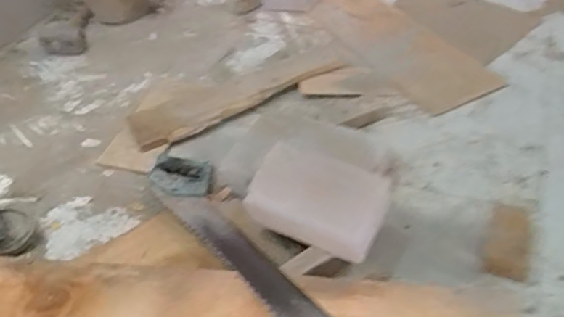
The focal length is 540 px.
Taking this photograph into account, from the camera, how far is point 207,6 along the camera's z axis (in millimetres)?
1553

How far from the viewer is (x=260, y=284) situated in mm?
784

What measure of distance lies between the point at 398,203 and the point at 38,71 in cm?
95.8

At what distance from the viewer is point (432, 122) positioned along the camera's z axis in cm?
113.0

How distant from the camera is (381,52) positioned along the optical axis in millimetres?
1362

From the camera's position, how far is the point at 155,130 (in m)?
1.140

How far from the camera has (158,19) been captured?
5.081ft

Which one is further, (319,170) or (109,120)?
(109,120)

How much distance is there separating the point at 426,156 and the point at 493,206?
16.5 centimetres

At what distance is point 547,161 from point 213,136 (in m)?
0.648

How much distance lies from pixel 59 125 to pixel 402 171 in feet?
2.449

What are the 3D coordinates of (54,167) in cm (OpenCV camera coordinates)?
(-46.9, 1.8, 111.3)

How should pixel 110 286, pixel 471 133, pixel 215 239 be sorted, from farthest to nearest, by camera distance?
pixel 471 133 > pixel 215 239 > pixel 110 286

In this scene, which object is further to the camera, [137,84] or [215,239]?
[137,84]

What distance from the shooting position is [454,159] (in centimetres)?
105.5

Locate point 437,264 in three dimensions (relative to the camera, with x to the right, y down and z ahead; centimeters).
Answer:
(24.7, 16.8, 87.4)

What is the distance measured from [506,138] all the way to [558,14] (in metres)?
0.539

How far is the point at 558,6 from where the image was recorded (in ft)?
4.720

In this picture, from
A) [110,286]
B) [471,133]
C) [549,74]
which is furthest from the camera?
[549,74]

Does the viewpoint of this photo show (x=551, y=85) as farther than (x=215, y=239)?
Yes

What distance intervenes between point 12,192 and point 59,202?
4.20 inches

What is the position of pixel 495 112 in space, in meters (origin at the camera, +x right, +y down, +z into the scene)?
(0.445, -0.096, 1.141)

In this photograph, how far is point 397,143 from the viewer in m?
1.069
